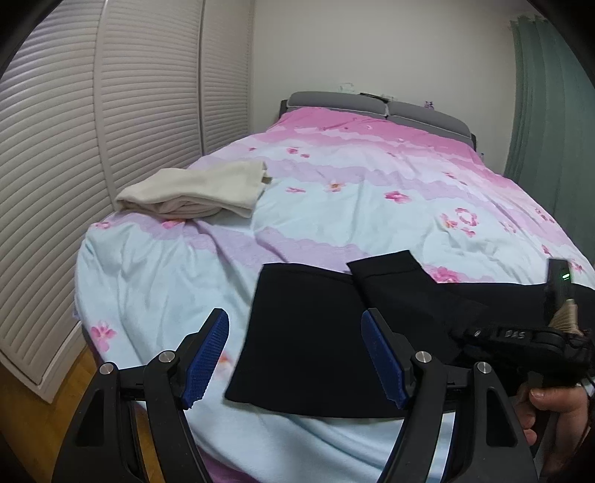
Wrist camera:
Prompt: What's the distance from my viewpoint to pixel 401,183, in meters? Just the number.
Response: 0.578

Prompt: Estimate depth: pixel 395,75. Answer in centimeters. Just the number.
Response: 159.8

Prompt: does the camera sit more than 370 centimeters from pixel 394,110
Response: no

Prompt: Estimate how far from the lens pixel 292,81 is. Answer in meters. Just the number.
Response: 1.871

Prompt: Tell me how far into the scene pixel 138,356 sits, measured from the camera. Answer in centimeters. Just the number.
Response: 21.7

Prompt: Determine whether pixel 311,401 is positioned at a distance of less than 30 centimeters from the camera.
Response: yes

